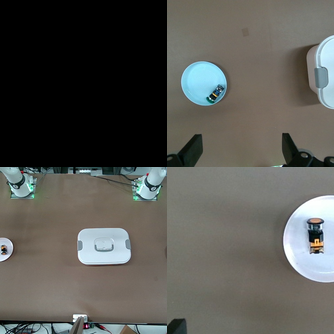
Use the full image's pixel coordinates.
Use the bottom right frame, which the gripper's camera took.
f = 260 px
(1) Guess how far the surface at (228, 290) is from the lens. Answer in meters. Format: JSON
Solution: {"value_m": 0.589}
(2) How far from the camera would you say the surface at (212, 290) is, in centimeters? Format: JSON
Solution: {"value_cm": 59.3}
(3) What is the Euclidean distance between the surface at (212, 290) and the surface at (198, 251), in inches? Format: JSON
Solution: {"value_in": 3.7}
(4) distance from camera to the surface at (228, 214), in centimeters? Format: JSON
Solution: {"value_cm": 53.5}
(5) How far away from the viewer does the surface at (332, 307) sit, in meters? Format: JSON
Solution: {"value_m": 0.573}
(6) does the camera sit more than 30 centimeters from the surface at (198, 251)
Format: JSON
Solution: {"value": true}
